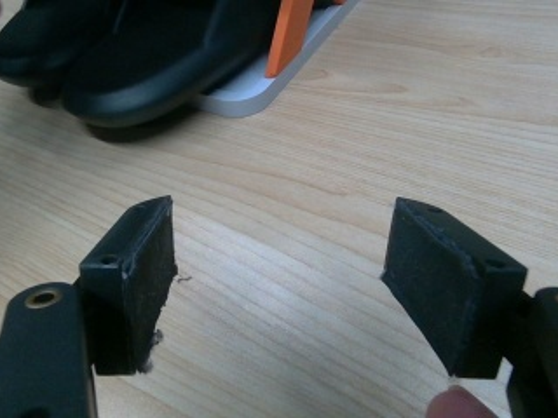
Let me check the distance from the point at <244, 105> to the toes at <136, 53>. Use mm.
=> It's about 70 millimetres.
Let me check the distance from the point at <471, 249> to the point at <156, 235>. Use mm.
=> It's about 66 millimetres.
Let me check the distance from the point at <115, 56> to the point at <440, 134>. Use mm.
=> It's about 190 millimetres.
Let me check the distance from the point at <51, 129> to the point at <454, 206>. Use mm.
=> It's about 239 millimetres.
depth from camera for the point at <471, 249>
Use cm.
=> The depth is 7.5 centimetres.
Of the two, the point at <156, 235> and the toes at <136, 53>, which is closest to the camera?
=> Should be the point at <156, 235>.
